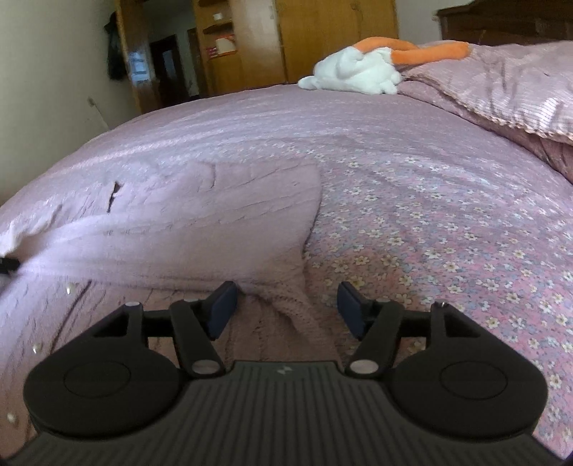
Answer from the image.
Question: What's the camera's distance to pixel <174, 21> (millimeters)? No need to be exact.
Answer: 2578

Question: Please estimate how far pixel <63, 220> lies from pixel <194, 51>. Give it in millimeters. No need to be exact.
Answer: 3472

Question: Pixel <509, 277> further away than pixel <194, 51>? (yes/no)
Answer: no

Question: I'd like the distance from the camera to pixel <182, 31>. Give it in millimeters. No need to be exact.
Answer: 2671

Question: the camera and pixel <63, 220> less than 480 mm apart? (yes/no)
Answer: yes

